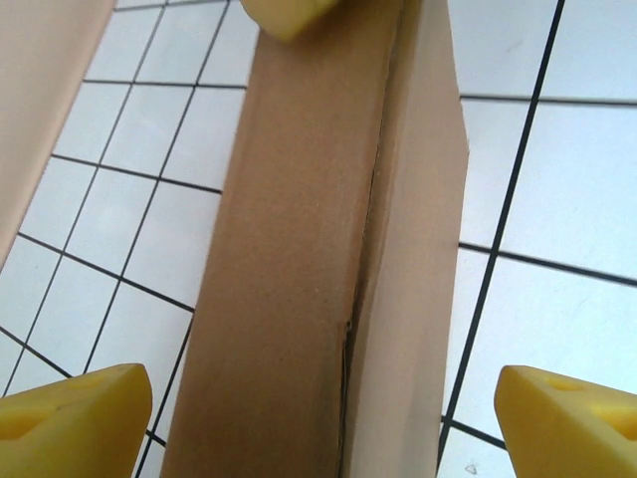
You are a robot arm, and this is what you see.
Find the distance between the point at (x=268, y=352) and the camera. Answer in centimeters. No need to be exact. ~9 cm
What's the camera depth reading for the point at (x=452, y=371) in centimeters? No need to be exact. ~22 cm
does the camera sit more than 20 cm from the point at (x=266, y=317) no
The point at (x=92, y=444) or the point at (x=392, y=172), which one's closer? the point at (x=92, y=444)
